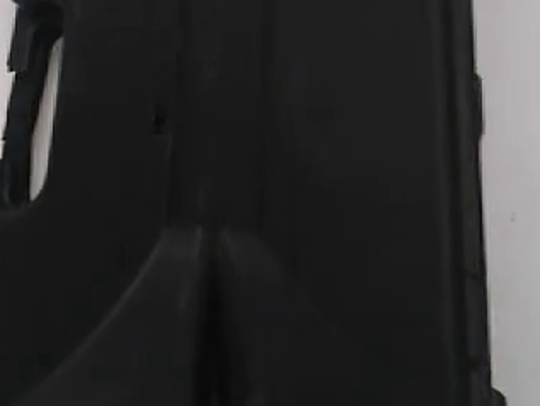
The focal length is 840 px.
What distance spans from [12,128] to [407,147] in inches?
7.30

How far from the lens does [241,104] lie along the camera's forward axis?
1.101 ft

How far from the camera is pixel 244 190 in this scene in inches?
12.87

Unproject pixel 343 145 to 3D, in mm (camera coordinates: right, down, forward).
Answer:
(28, -22, 320)

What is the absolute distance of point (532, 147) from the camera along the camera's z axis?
361mm

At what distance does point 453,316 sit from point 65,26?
207 millimetres

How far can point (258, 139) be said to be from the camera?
330 mm

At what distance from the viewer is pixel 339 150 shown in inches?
12.59

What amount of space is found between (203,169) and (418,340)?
10.2cm

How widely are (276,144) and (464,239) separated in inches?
3.02

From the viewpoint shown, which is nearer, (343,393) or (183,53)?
(343,393)

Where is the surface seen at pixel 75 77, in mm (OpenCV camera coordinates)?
(-85, -55, 361)

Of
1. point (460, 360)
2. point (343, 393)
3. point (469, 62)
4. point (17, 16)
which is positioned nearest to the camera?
point (343, 393)

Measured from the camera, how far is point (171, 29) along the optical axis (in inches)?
13.92

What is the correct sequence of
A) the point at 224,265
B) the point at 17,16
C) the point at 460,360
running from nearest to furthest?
1. the point at 224,265
2. the point at 460,360
3. the point at 17,16

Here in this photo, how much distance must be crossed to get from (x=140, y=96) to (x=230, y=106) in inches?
1.65

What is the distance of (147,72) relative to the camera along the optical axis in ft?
1.16

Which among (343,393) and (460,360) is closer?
(343,393)

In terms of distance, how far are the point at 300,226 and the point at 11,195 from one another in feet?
0.45

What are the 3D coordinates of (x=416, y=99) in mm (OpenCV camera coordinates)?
(54, -39, 316)

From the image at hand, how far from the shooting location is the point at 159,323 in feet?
0.29

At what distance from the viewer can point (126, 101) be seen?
35.2cm
